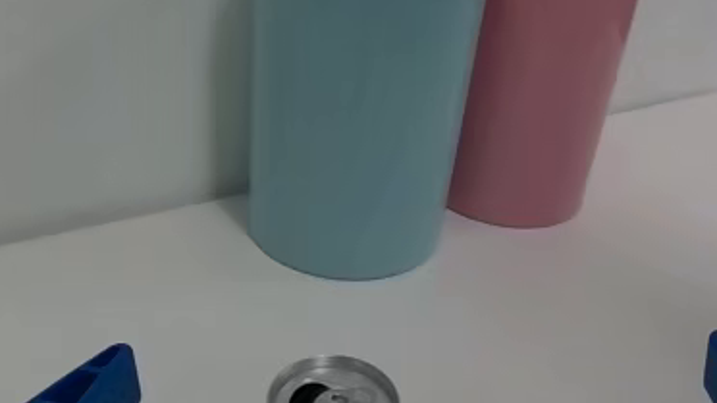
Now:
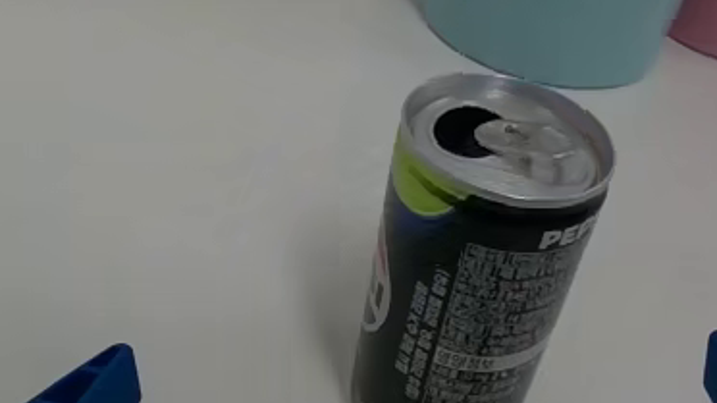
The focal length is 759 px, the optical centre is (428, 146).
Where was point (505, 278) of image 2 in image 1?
out of view
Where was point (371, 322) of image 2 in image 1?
out of view
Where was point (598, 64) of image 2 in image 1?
[395, 256]
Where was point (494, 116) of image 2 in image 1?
[324, 388]
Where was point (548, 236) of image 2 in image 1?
out of view
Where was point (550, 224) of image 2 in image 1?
out of view
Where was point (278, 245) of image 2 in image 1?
out of view
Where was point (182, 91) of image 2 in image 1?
[66, 357]
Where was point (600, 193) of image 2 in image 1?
out of view
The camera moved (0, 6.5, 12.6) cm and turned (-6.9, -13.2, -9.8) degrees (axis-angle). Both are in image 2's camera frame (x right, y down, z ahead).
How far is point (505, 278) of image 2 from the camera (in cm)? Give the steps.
Same point in image 1: out of view, so can't triangulate
Estimated depth ≈ 17.2 cm
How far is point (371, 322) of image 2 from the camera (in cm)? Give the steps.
Same point in image 1: out of view, so can't triangulate
Estimated depth ≈ 20.4 cm
